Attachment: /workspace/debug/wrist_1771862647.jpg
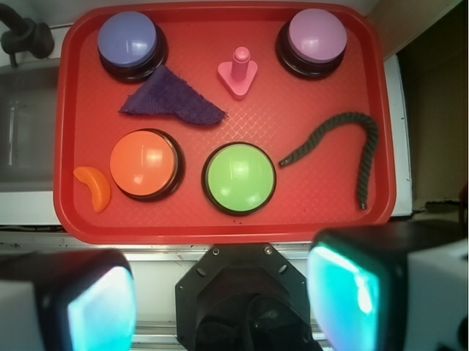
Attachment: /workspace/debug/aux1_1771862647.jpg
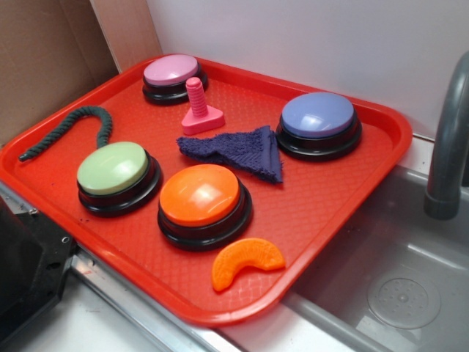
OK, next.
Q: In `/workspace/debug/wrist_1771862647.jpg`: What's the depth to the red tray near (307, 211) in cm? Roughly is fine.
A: about 30 cm
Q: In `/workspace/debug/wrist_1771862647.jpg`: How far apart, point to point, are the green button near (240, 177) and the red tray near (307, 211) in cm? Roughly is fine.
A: about 10 cm
